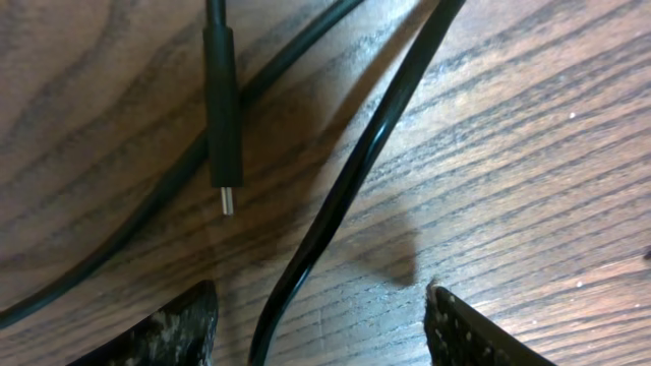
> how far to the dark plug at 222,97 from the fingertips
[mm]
roughly 62 mm
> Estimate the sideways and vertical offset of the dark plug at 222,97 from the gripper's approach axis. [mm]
left by 23 mm and up by 57 mm
